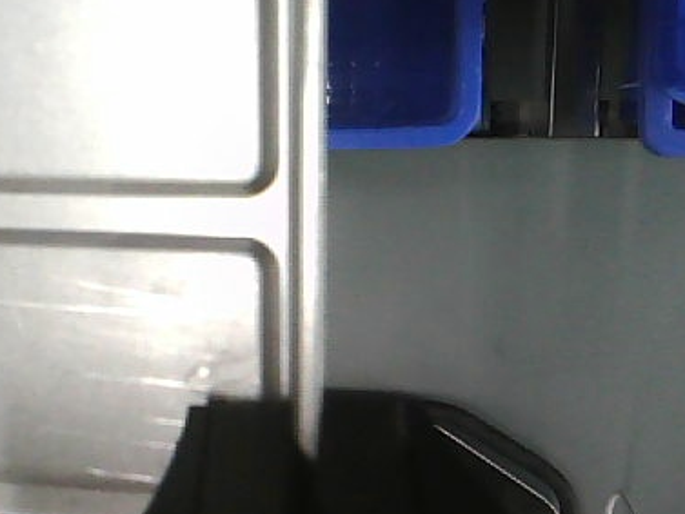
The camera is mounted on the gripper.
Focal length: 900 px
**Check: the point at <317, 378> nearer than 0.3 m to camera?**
Yes.

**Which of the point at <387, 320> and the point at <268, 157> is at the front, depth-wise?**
The point at <268, 157>.

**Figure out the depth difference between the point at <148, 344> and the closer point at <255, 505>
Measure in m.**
About 0.049 m.

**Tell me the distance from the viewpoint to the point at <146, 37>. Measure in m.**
About 0.130 m.

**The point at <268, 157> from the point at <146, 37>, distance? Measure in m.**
About 0.025 m.

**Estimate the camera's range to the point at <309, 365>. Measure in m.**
About 0.133 m.

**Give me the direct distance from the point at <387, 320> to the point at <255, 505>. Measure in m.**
About 0.941 m.

